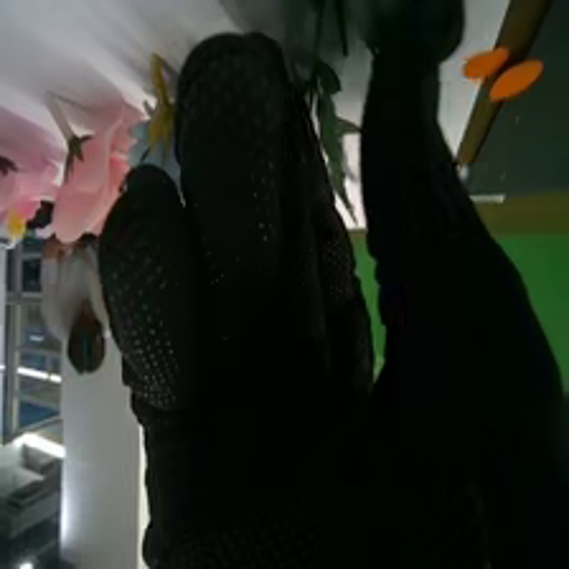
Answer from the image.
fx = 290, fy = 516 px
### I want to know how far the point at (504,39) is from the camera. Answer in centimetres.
about 8.8 centimetres

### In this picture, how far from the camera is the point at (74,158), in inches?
about 4.9 inches

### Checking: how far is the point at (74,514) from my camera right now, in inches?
about 103.9 inches

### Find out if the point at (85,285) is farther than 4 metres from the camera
no

